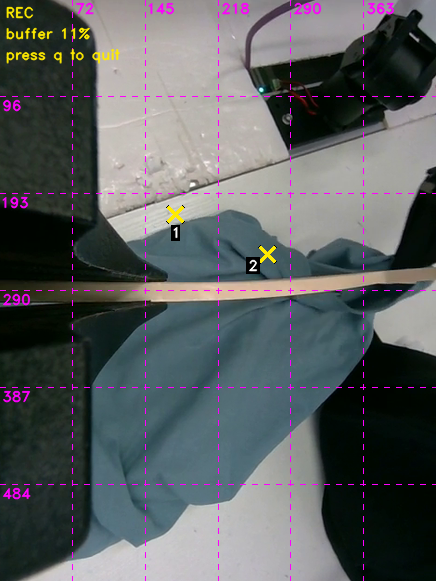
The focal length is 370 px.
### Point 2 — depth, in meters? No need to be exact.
I'd estimate 0.38m.

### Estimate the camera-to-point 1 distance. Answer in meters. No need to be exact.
I'd estimate 0.41m.

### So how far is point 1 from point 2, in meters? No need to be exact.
It's about 0.11m.

